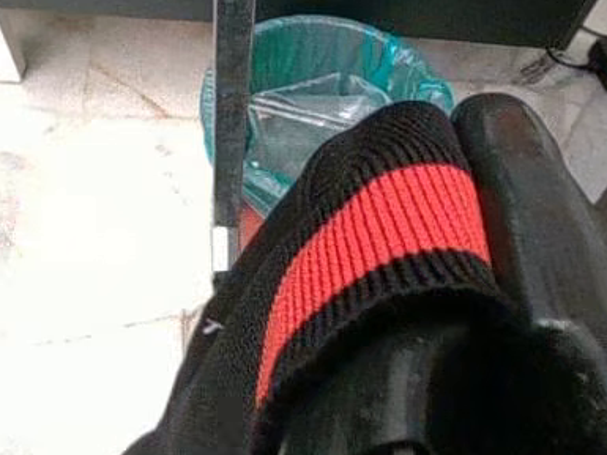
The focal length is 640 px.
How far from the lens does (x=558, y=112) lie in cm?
100.7

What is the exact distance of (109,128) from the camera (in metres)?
0.862

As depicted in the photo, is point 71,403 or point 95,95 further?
point 95,95

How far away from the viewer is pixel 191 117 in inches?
34.80

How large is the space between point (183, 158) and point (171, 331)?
0.237m

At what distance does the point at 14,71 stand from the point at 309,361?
92.8 centimetres

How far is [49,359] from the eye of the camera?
2.350ft

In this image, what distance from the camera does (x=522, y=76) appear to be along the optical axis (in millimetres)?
1046

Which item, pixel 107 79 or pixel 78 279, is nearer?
pixel 78 279

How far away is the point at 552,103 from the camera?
102.0cm

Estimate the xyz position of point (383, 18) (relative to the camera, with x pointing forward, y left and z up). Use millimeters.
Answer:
(739, -97, 253)

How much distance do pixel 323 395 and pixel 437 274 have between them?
0.064 ft

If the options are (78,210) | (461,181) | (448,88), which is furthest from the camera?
(78,210)

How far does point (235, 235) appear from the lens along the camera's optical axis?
0.460m

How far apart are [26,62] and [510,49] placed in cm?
77.9

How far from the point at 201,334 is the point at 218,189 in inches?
10.73

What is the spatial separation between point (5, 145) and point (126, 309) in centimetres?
28.0

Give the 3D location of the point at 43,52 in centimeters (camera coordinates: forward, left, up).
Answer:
(91.3, 36.6, 24.9)

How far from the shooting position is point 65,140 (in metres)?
0.846

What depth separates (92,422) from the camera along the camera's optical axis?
0.689 metres

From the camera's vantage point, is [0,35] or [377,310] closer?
[377,310]

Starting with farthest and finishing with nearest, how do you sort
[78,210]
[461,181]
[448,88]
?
[78,210] > [448,88] > [461,181]

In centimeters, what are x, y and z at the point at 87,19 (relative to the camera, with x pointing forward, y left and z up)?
(95.2, 32.1, 31.1)
